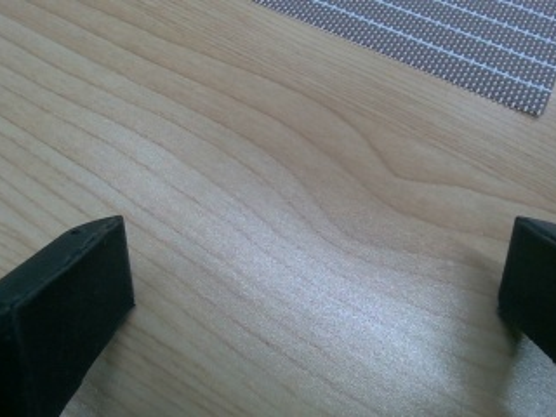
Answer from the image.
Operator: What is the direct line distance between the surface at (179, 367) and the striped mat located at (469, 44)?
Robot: 14.2 cm
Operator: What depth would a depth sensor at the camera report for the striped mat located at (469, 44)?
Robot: 13.5 cm
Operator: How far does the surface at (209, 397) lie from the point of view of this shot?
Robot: 8.6 cm
